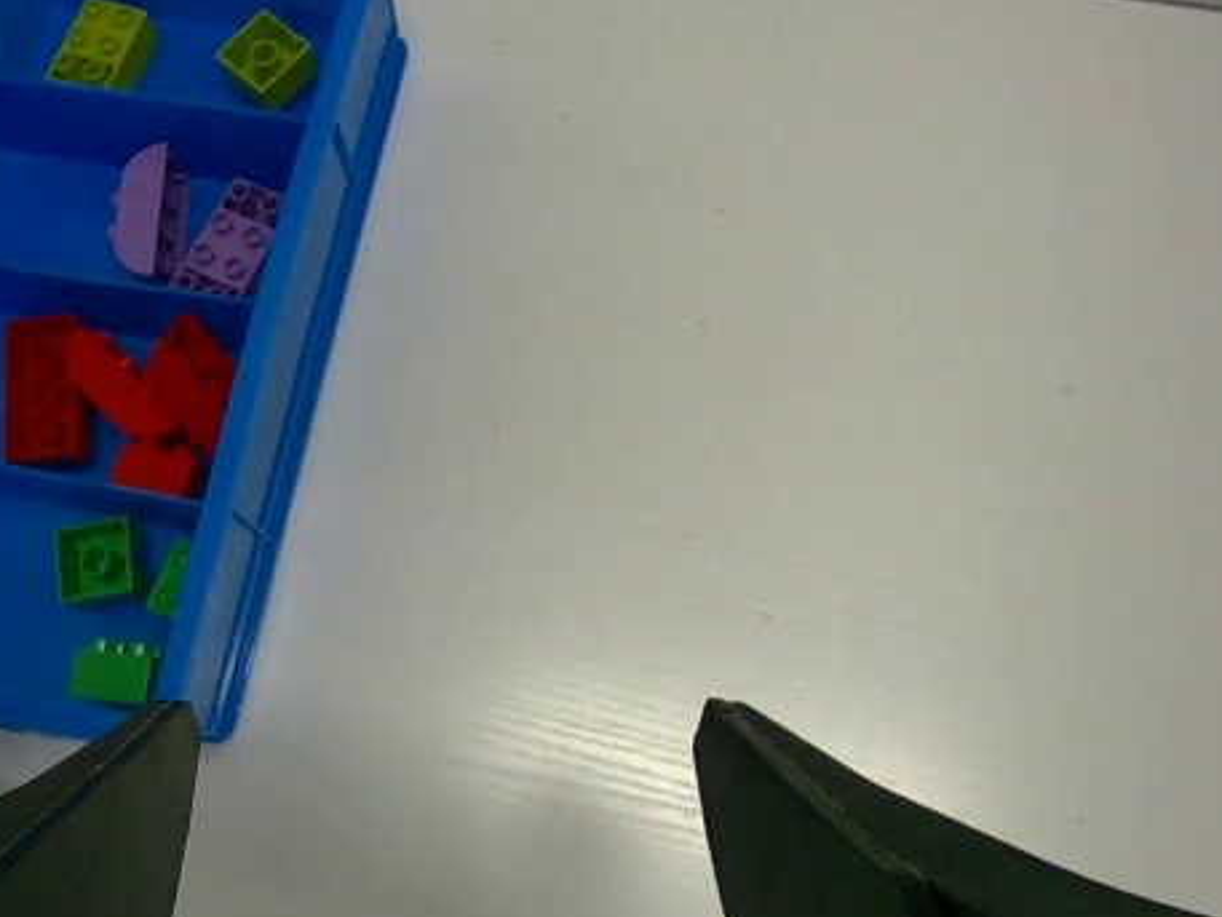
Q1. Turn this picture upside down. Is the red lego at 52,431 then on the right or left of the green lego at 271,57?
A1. right

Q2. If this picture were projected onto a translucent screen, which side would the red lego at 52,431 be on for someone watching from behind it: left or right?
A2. right

